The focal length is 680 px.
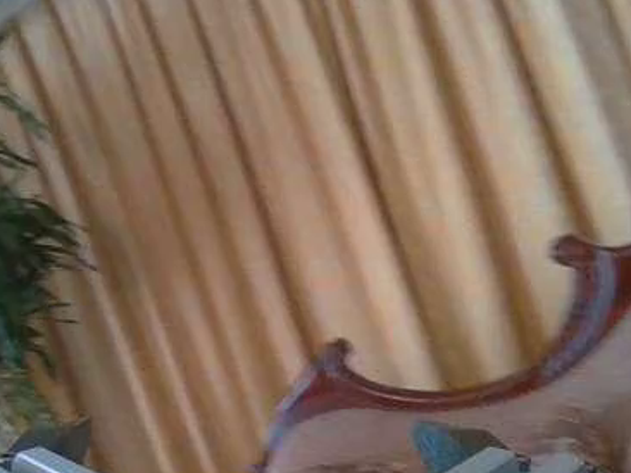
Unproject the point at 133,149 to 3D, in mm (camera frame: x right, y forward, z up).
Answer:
(-658, 2400, 316)

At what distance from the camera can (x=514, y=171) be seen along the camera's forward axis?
6.473 feet

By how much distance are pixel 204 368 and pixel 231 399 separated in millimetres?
151

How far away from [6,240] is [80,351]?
35.59 inches

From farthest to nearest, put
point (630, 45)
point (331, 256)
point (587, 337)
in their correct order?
point (331, 256) → point (630, 45) → point (587, 337)

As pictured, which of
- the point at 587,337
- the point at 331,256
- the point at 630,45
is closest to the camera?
the point at 587,337

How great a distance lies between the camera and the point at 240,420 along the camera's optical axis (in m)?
2.411

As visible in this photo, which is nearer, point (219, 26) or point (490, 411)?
point (490, 411)

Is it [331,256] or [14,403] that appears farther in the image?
[331,256]

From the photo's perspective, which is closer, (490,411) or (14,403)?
(490,411)

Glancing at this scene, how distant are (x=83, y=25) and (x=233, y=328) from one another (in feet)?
4.045

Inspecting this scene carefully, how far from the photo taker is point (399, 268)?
2.099 meters

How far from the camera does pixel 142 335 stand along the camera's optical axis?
8.174 ft

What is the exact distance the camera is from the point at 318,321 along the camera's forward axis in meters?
2.256

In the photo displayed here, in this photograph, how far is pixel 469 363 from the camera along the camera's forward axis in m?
2.109

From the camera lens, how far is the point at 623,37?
187.4 cm

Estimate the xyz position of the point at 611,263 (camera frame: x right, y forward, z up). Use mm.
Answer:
(588, 1446, -57)

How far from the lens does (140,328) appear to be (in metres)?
2.489

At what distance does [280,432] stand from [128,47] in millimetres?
1460

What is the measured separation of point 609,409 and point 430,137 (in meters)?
0.959

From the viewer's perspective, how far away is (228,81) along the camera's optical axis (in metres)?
2.250

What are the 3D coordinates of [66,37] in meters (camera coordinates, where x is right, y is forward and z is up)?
(-0.924, 2.444, 0.743)

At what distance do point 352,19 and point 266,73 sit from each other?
0.314 m
